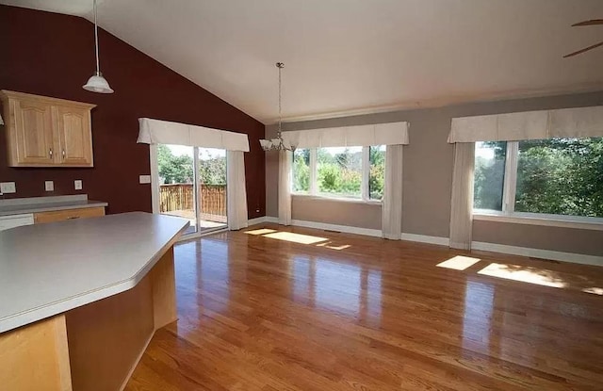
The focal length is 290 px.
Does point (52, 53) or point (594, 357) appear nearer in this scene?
point (594, 357)

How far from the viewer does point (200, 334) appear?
7.99ft

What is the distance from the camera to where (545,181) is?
4480 mm

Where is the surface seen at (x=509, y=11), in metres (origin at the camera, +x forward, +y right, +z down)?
(2.94, 2.07, -1.83)

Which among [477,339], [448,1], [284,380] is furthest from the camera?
[448,1]

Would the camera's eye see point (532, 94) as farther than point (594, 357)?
Yes

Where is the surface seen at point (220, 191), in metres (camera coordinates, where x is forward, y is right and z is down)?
(6.32, -1.73, -0.08)

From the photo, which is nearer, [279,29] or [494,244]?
[279,29]

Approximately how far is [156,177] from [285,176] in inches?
111

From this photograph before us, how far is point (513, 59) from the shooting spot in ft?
12.0

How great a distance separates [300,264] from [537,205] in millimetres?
3789

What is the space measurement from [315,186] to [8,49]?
522cm

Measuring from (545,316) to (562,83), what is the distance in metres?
3.16

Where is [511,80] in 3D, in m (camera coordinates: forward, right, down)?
(4.07, 2.89, -1.59)

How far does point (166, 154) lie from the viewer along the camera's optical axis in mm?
5199

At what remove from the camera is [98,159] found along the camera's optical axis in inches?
168

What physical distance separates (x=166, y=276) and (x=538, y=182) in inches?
208

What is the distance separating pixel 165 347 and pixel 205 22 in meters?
3.69

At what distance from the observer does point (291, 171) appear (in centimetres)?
708

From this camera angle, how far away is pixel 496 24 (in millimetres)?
3113

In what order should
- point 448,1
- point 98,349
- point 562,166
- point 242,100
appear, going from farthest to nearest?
point 242,100
point 562,166
point 448,1
point 98,349

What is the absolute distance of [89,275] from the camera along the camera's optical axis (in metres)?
1.25

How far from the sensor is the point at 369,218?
19.7ft
